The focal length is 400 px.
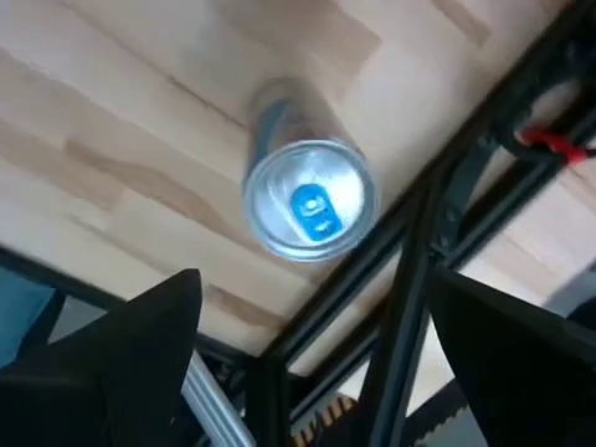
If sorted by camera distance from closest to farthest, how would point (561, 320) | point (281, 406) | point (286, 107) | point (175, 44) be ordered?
point (561, 320) → point (286, 107) → point (175, 44) → point (281, 406)

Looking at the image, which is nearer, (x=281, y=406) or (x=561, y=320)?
(x=561, y=320)

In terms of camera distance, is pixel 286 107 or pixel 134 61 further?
pixel 134 61

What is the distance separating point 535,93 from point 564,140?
0.042 metres

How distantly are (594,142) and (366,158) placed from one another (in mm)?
164

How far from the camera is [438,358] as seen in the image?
40.3 cm

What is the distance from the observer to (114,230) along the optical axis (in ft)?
1.000

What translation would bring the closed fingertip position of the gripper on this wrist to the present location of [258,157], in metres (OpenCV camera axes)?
(-0.022, -0.044, 0.045)

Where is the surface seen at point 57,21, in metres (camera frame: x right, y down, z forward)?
(-0.143, -0.120, 0.233)

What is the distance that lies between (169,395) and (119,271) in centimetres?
26.7

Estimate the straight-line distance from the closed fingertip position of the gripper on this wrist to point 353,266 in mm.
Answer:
221

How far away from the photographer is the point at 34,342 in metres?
0.681

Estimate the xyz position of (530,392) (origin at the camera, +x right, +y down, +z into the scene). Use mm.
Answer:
(41, 30, 72)

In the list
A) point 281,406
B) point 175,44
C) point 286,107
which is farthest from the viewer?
point 281,406

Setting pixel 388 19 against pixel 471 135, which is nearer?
pixel 388 19

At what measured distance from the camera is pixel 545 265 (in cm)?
35.6

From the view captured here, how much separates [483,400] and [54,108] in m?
0.286

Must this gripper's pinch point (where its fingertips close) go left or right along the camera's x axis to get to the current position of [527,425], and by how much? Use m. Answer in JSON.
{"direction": "right", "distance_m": 0.034}

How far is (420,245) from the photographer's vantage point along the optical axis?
26.2cm

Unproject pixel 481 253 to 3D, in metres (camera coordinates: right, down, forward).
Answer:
(0.153, 0.025, 0.343)

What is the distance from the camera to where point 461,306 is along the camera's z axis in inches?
3.66

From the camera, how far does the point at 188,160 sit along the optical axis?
0.283 m

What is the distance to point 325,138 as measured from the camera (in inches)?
5.87

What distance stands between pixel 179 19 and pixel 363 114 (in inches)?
5.17

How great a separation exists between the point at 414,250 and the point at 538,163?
11.3 cm

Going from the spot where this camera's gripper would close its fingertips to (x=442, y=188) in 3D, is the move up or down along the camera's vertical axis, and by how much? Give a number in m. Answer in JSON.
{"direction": "up", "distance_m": 0.042}

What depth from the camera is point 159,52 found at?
247 mm
